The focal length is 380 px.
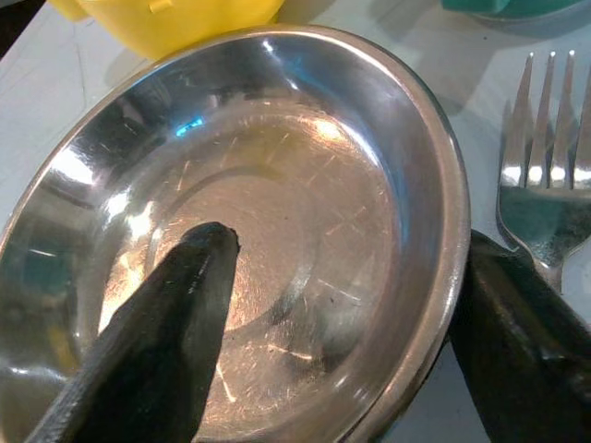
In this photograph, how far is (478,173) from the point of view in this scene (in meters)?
0.12

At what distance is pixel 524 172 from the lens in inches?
4.28

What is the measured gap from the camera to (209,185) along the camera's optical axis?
0.552 ft

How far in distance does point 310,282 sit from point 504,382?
6.8 centimetres

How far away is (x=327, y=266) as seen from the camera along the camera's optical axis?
12.5cm

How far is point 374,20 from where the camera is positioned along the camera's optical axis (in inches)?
6.64

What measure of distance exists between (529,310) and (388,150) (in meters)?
0.07

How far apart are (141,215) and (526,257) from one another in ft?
0.51

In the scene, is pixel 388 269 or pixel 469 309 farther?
pixel 388 269

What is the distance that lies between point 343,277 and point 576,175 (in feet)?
0.23

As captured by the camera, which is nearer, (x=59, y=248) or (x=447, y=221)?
(x=447, y=221)

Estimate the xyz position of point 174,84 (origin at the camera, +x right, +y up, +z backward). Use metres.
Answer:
(-0.052, 0.058, -0.164)

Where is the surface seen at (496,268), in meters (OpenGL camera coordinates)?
(0.040, -0.010, -0.073)

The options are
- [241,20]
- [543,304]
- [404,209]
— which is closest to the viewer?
[543,304]

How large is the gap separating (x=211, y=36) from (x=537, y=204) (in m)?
0.14

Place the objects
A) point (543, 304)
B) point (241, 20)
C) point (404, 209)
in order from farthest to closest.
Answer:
point (241, 20), point (404, 209), point (543, 304)

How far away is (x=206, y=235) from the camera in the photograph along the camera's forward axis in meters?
0.09

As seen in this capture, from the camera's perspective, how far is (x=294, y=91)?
0.15 metres

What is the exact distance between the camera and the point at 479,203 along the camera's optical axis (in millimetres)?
111

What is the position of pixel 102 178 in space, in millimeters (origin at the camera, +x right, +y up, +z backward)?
(-89, 18, -175)

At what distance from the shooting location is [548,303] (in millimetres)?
63

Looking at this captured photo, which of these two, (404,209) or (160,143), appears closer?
(404,209)
